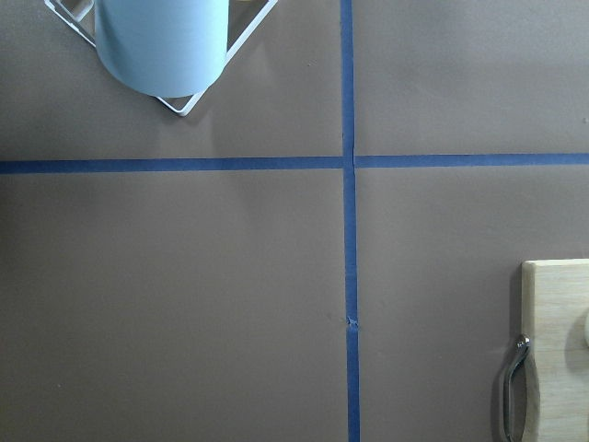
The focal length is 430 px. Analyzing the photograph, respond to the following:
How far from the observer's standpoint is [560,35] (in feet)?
1.176

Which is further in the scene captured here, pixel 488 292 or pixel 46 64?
pixel 488 292

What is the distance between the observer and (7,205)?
1.076 feet

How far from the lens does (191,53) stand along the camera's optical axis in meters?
0.229

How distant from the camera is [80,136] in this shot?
331 millimetres

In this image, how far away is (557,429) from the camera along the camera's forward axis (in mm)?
352

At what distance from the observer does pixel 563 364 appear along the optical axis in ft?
1.149

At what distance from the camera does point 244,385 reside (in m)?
0.346

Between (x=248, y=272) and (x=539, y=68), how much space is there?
296 mm

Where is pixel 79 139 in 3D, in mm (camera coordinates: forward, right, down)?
(331, -167, -65)

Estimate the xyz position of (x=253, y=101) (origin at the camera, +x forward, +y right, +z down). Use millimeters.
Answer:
(341, -33, -97)

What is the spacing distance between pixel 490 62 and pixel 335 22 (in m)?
0.133

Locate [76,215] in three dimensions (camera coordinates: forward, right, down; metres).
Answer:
(0.332, -0.169, -0.006)

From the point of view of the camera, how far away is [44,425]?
335 millimetres

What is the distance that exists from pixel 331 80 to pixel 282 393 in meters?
0.257

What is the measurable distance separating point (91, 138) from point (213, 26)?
0.525 feet

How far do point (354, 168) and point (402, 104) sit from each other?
65 mm

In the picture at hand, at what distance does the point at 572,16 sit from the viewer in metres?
0.359

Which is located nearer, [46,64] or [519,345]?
[46,64]

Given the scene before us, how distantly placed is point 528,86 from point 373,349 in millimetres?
255
